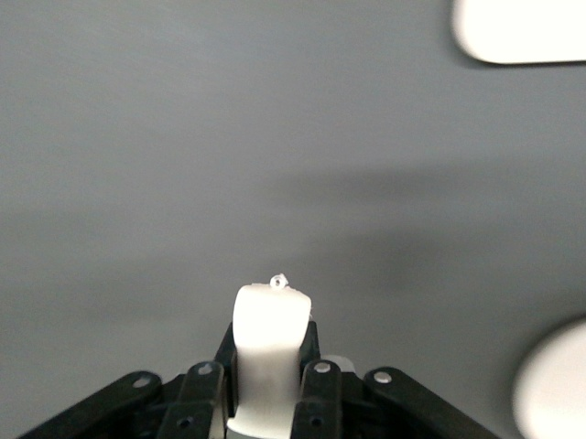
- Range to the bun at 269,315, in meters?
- 0.133 meters.
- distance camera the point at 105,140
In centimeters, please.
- 30.3 centimeters.
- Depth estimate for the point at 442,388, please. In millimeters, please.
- 406 millimeters.
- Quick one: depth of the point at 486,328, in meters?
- 0.382 meters.
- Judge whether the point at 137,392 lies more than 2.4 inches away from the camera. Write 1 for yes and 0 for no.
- 1
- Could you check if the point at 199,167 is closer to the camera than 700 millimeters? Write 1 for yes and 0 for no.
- 1
